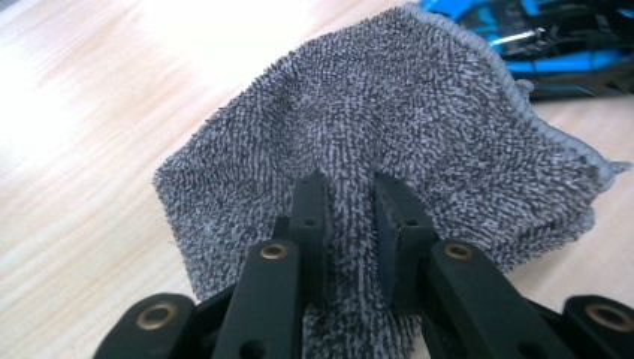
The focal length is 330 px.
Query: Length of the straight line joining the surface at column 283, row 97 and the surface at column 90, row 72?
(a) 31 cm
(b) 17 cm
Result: b
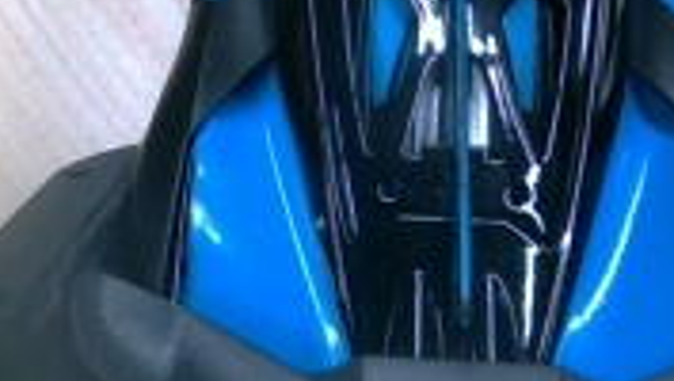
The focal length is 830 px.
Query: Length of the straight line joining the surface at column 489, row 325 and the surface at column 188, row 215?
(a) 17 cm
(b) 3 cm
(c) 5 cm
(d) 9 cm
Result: b
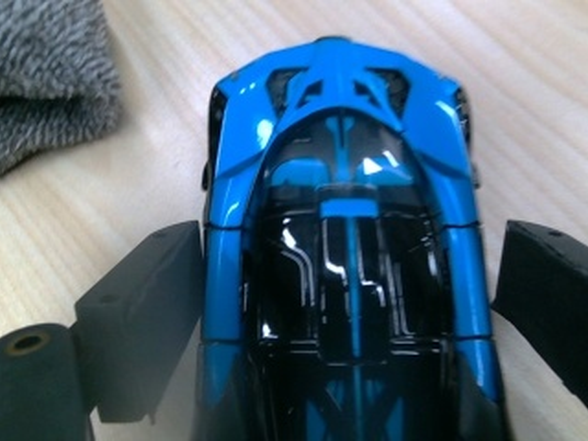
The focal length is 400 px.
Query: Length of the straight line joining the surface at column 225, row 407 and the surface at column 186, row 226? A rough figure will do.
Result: 4 cm
